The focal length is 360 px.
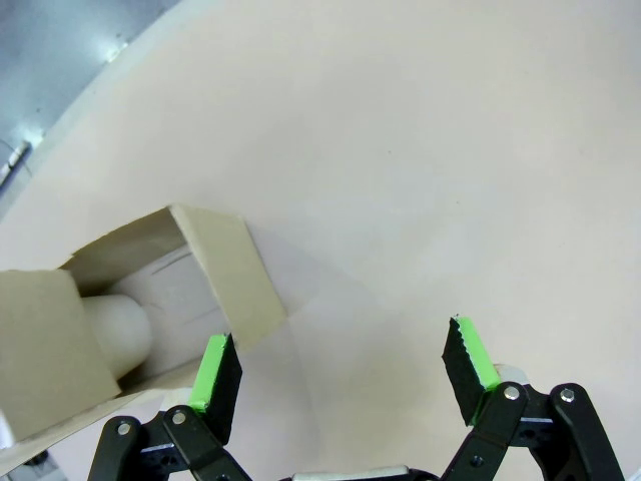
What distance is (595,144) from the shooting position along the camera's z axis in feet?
0.75

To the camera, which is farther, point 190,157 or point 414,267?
point 190,157

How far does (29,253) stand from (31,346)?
9.55 inches

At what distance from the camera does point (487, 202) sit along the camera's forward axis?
9.49 inches

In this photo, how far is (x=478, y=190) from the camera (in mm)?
243

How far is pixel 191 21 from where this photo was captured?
282 mm

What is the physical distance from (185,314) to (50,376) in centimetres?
13.7

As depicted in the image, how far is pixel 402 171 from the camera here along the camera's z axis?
251 millimetres

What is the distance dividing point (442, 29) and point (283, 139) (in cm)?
16.1

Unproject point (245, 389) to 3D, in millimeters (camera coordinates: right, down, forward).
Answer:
(-57, 110, 261)

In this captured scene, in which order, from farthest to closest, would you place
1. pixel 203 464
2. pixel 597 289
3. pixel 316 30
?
pixel 316 30
pixel 597 289
pixel 203 464

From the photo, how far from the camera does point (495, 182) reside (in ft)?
0.79

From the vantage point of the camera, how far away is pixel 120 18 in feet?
4.42

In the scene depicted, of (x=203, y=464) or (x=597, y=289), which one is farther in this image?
(x=597, y=289)

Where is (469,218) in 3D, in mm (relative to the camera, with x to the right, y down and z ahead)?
(105, -19, 243)

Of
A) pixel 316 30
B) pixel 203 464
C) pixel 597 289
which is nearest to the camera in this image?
pixel 203 464

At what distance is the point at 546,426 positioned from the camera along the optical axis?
8.3 centimetres

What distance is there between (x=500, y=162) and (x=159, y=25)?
1645mm

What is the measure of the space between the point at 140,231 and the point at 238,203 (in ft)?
0.28

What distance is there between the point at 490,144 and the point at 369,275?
132mm

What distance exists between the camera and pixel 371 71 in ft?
0.84

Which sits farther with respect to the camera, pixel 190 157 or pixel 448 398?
pixel 190 157

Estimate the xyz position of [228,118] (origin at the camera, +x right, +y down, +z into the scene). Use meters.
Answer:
(-0.073, -0.101, 0.271)
